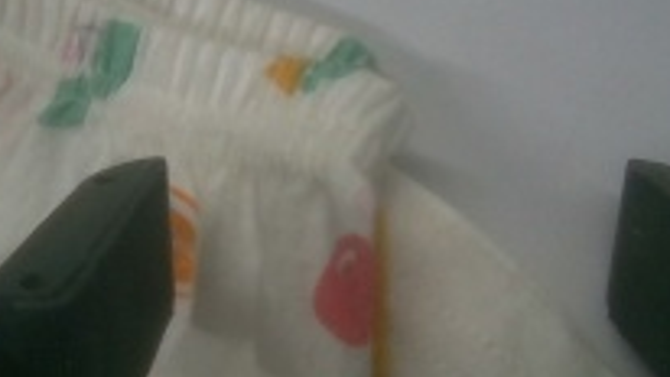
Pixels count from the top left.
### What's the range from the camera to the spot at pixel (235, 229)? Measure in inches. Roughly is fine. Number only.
4

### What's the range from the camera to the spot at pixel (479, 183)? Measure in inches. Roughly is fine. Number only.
5

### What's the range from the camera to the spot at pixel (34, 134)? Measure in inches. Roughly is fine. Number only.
5

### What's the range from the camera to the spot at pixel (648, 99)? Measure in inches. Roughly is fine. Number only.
4

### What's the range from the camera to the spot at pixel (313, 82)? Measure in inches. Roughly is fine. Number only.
4

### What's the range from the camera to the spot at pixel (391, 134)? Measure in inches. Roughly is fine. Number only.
4

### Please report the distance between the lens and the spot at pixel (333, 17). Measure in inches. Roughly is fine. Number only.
6

